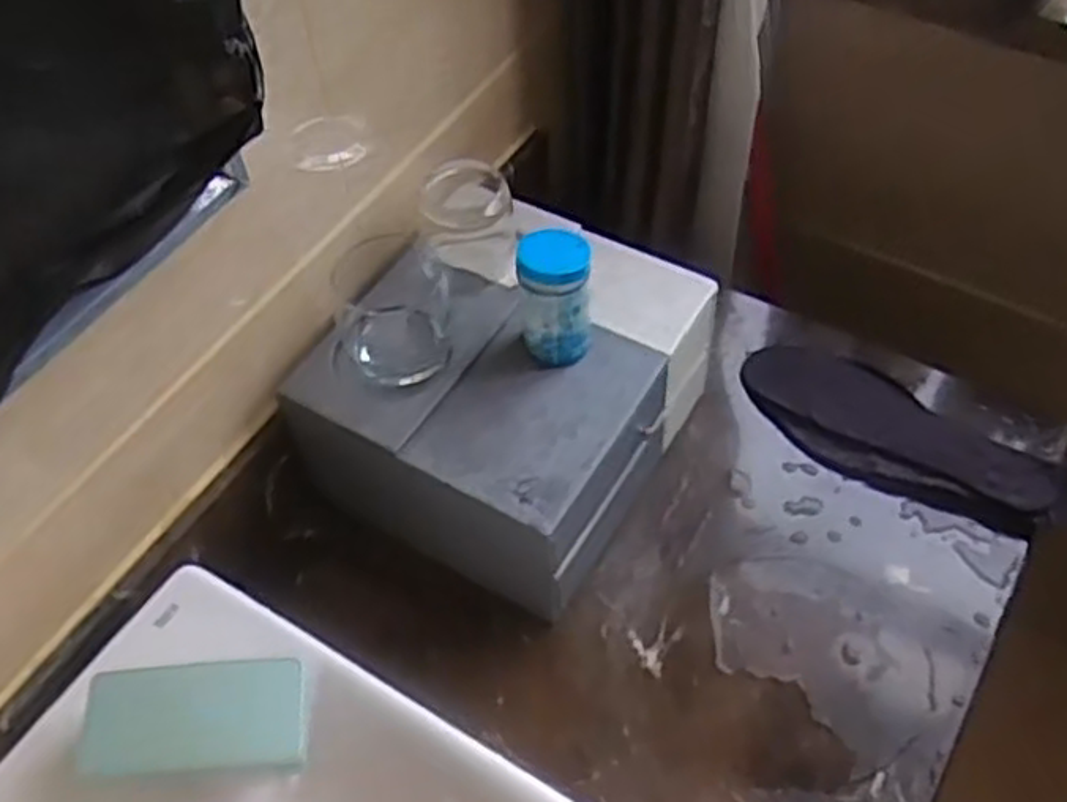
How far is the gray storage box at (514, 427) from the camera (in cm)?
77.7
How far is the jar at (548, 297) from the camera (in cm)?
68.9
